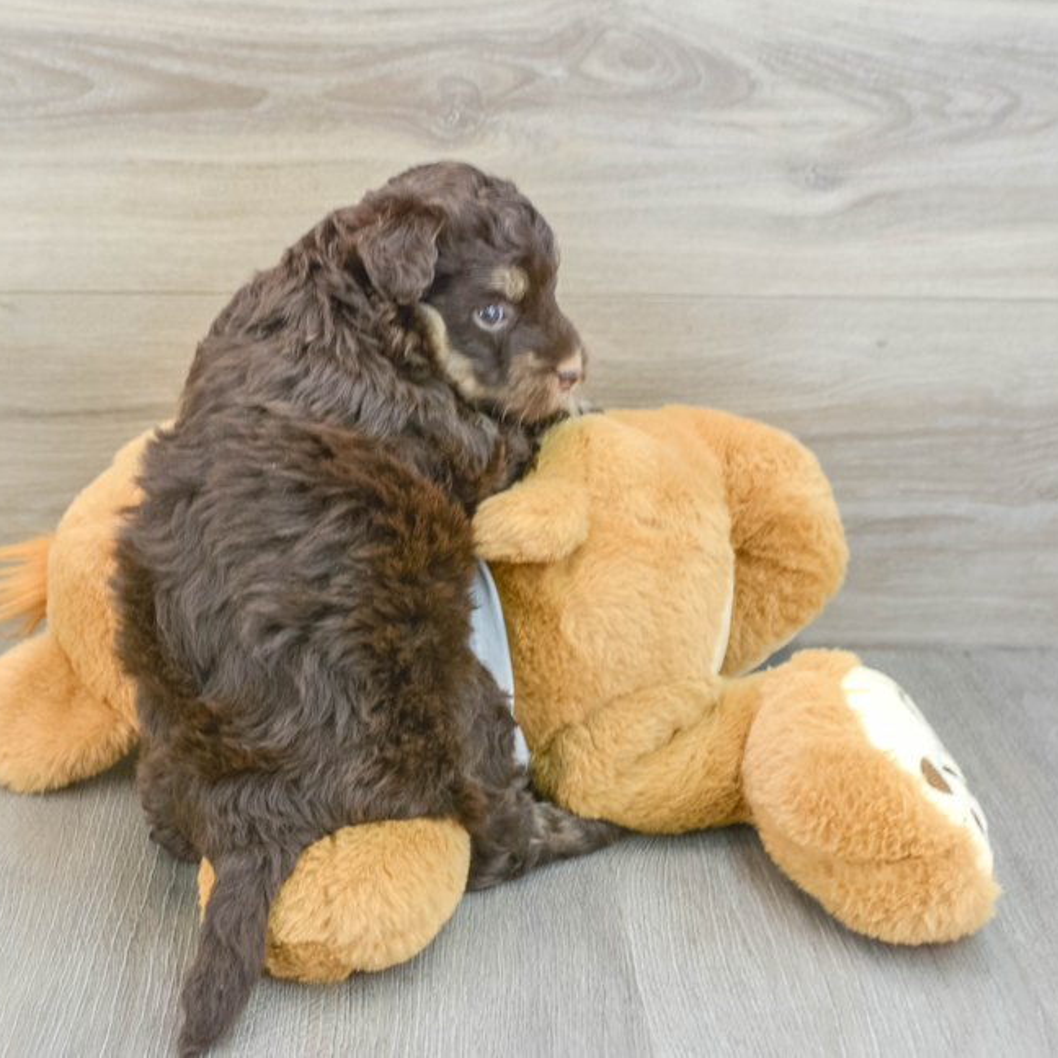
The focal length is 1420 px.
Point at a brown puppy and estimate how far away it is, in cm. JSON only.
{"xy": [343, 555], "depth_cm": 51.1}
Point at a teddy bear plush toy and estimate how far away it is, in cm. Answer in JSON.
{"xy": [596, 693], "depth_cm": 56.9}
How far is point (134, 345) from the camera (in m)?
0.697
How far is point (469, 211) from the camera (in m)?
0.522
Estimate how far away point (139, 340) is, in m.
0.696
